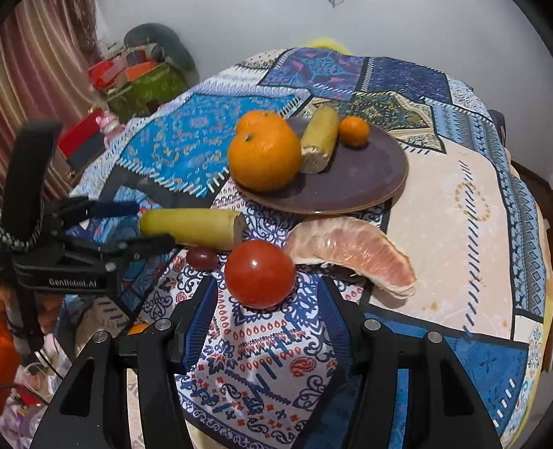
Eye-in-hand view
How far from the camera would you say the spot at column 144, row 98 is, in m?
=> 1.038 meters.
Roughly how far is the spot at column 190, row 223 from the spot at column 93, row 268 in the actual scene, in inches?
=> 3.7 inches.
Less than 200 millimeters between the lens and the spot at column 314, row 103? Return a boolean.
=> False
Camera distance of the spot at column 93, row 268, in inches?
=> 3.8 inches.
